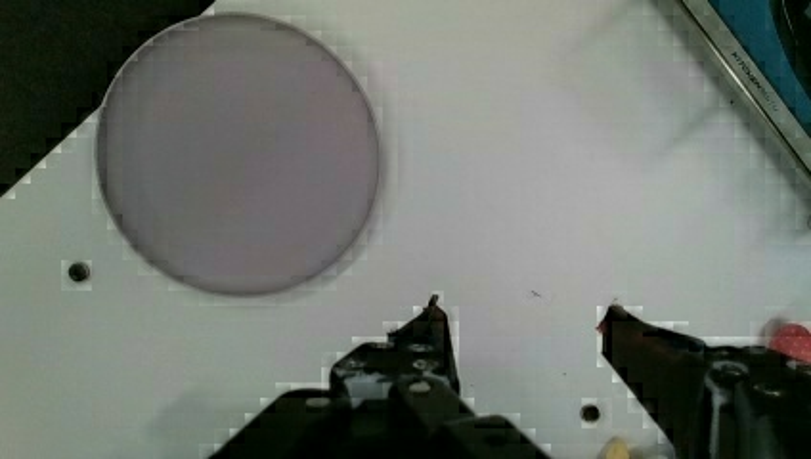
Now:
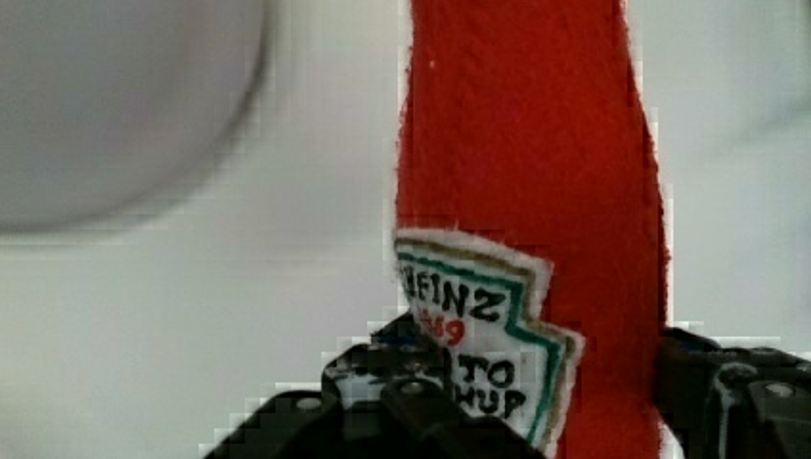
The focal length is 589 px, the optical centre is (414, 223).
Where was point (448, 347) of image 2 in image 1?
moved
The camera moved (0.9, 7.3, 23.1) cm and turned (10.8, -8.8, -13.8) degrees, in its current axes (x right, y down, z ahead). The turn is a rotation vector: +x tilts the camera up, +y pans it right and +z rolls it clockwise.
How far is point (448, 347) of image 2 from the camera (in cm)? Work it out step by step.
In image 1: it moved, so can't triangulate
Depth ≈ 13.2 cm
